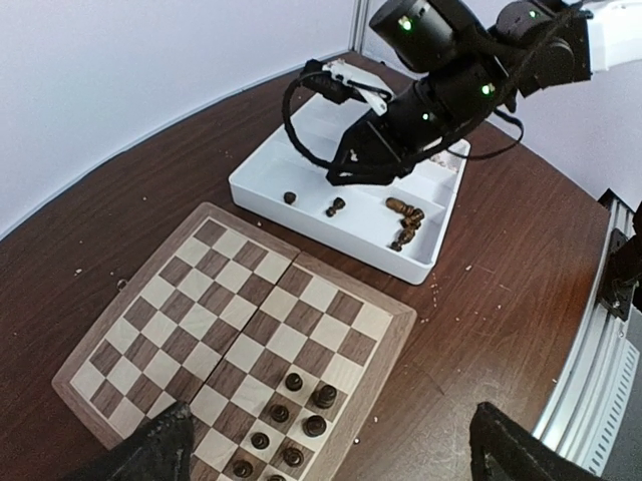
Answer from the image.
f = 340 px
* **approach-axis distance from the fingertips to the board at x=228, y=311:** 20.8 cm
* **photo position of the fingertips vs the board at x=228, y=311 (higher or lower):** Lower
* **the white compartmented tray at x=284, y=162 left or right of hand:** Left
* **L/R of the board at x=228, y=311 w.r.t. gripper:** Left
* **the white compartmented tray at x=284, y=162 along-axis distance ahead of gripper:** 42.7 cm
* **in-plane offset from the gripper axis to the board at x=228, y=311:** 10.5 cm left; 10.3 cm down
